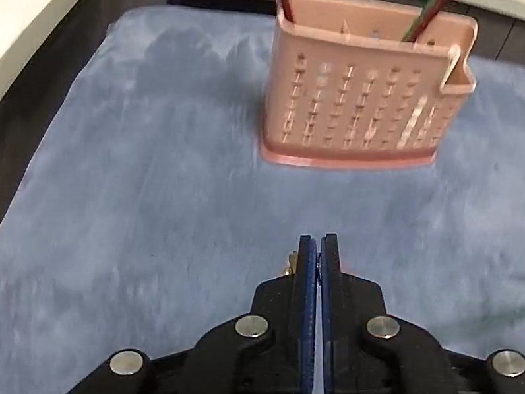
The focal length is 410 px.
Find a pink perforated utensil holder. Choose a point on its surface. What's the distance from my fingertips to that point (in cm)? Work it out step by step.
Where the fingertips would meet: at (317, 246), depth ≈ 13.1 cm
Pink perforated utensil holder: at (351, 95), depth ≈ 33.2 cm
Forward = object depth - fingertip depth = 33.2 - 13.1 = 20.1 cm
Right of the fingertips ≈ 2.8 cm
Down from the fingertips ≈ -7.2 cm
Straight-line distance = √(forward² + right² + down²) = √(20.1² + 2.8² + (-7.2)²) = 21.5 cm
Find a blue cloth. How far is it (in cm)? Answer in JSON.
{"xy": [146, 220], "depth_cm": 31.4}
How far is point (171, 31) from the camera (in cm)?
49.3
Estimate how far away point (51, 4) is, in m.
0.41
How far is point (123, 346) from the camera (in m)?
0.24
